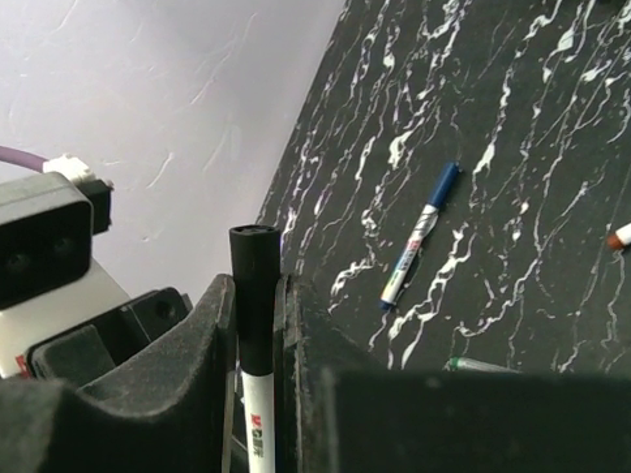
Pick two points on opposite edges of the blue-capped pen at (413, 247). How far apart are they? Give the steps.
Actual span ≈ 14.1 cm
Endpoints: (383, 307), (456, 163)
Apparent span = sqrt((456 - 383)^2 + (307 - 163)^2) = 161 px
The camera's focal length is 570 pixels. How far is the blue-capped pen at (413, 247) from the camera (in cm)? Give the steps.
Depth = focal length * actual span / apparent span = 570 * 14.1 / 161 = 49.9 cm
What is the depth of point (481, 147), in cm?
48.2
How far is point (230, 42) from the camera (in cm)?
79.0
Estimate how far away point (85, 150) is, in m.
0.720
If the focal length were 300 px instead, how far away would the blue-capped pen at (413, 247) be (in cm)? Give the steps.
Depth = focal length * actual span / apparent span = 300 * 14.1 / 161 = 26.3 cm
